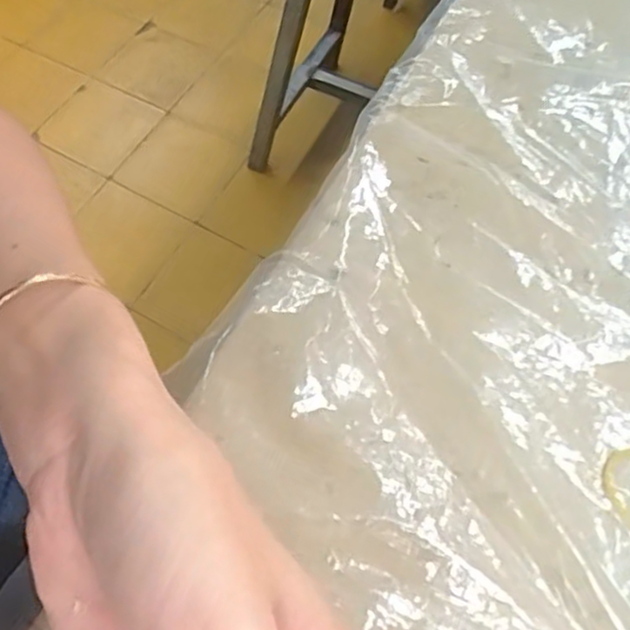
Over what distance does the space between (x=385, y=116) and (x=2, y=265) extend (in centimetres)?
24.4

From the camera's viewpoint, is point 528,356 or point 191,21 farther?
point 191,21

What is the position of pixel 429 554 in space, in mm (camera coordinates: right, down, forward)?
(40, 87, 289)

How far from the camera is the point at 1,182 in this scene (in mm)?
260

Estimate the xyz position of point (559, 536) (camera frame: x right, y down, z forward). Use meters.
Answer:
(0.091, 0.082, 0.302)

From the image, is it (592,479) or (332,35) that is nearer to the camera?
(592,479)

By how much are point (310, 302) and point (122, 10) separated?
4.417ft

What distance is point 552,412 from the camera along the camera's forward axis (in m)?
0.32

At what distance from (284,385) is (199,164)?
105.8cm

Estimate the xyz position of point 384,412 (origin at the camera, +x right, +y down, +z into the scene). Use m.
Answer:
(0.028, 0.040, 0.317)

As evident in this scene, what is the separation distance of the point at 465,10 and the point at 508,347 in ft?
0.78

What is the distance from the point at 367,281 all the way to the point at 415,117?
11.4cm

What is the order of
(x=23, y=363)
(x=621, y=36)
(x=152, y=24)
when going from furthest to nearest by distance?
1. (x=152, y=24)
2. (x=621, y=36)
3. (x=23, y=363)

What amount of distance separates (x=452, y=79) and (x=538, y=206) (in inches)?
3.73

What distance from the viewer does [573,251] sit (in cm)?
36.2

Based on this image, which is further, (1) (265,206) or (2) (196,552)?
(1) (265,206)

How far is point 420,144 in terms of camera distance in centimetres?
38.8

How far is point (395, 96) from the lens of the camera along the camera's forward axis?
407mm

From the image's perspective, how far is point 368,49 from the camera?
153.0 cm

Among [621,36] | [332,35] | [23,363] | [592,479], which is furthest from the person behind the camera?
[332,35]

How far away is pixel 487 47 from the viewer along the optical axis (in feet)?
1.40

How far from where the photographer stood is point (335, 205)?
1.183ft

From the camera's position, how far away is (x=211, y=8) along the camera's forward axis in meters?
1.43
